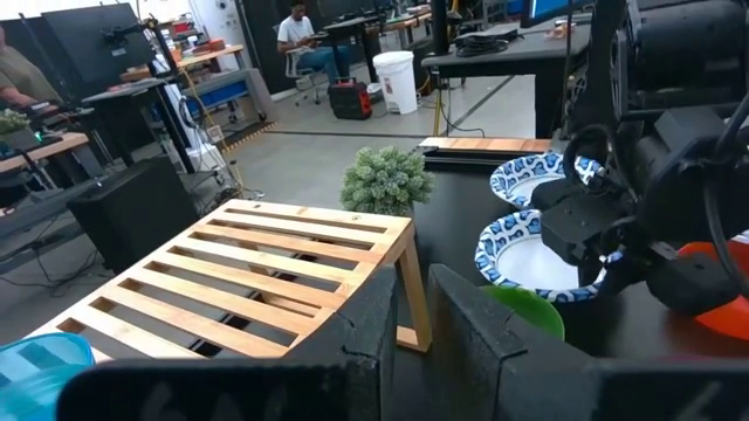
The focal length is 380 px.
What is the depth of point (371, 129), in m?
3.972
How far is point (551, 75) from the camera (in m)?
1.052
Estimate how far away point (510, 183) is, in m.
0.703
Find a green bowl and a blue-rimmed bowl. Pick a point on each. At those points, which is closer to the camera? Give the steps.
Green bowl: pixel (534, 309), depth ≈ 40.6 cm
Blue-rimmed bowl: pixel (519, 263), depth ≈ 52.3 cm
Depths: 40.6 < 52.3
Closer to the camera: green bowl
